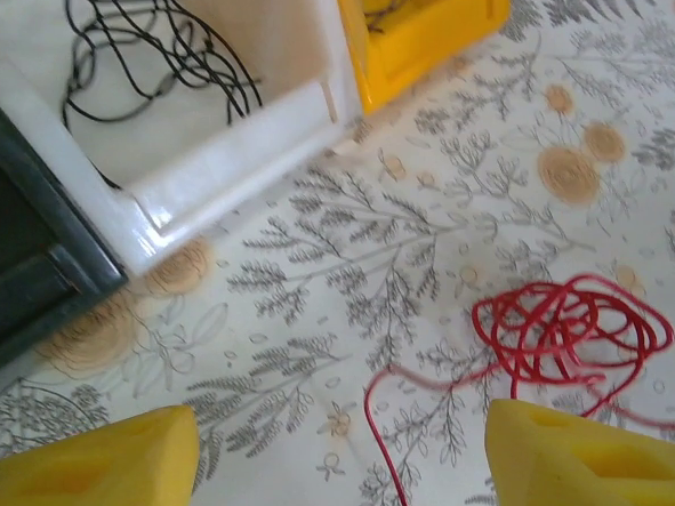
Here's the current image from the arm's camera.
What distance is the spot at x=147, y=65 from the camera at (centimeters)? 22.2 cm
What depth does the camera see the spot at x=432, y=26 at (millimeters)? 217 mm
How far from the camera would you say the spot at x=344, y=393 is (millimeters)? 188 mm
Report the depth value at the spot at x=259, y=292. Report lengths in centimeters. 19.6 cm
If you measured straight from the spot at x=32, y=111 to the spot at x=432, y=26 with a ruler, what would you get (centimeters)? 17.6 cm
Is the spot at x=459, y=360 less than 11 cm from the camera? Nope
